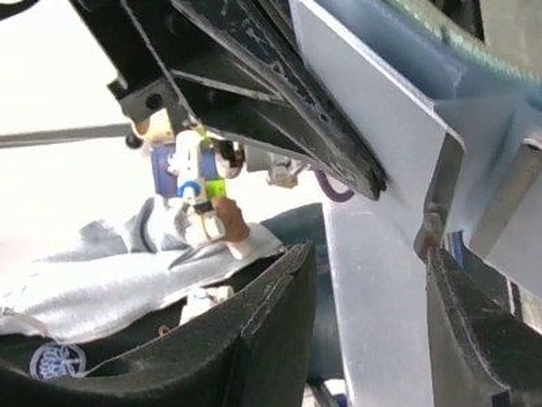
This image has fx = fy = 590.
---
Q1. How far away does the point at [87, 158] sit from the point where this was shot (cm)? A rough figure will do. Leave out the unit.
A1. 274

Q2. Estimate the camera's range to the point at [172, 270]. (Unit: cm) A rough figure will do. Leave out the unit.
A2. 116

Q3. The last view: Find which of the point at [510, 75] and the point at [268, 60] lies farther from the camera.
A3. point at [268, 60]

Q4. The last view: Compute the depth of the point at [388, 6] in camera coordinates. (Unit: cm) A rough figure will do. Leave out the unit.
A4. 13

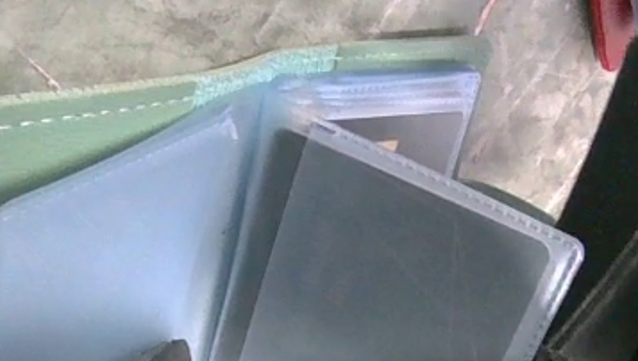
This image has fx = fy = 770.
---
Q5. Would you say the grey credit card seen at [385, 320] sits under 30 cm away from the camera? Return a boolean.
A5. True

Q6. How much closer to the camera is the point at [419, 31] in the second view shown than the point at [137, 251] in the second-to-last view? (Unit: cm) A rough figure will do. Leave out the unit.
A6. 106

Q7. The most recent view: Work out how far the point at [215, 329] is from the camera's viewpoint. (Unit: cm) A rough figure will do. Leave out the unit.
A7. 16

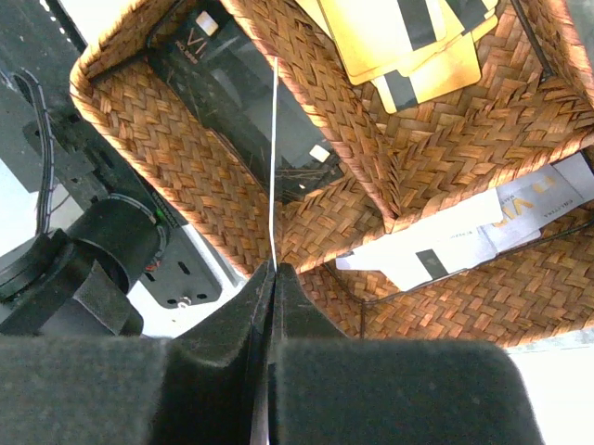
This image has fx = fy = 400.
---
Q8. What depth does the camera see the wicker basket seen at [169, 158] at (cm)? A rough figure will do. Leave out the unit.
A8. 23

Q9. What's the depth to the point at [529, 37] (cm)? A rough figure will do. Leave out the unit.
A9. 21

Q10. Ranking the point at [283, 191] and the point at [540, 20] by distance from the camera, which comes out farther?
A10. point at [283, 191]

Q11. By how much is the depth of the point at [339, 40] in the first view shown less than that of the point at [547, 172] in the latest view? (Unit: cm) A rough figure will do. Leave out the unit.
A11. 11

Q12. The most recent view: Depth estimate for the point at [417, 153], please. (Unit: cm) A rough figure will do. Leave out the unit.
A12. 24

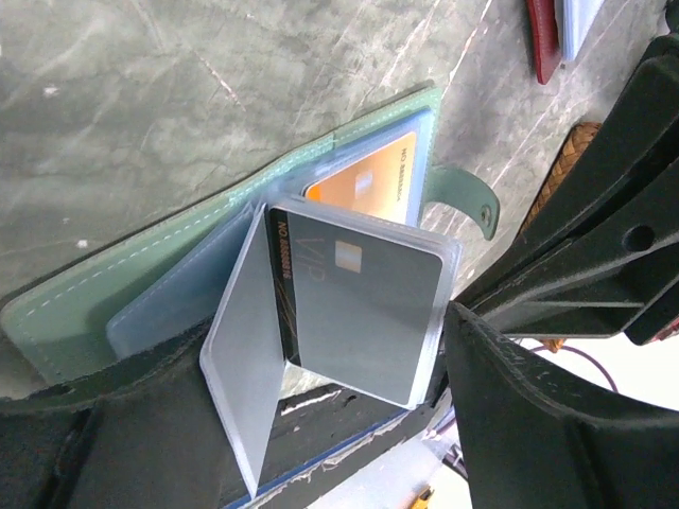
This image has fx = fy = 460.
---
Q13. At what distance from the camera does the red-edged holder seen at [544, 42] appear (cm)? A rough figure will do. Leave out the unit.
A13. 22

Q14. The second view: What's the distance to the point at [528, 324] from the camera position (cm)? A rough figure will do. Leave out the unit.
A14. 13

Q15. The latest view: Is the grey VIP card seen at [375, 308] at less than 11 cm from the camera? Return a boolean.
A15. False

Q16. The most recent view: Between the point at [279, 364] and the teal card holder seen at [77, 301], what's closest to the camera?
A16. teal card holder seen at [77, 301]

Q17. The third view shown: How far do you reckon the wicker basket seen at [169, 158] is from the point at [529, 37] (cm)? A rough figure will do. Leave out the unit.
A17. 20

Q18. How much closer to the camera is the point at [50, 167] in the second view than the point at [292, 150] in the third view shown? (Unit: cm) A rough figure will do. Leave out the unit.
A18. 15

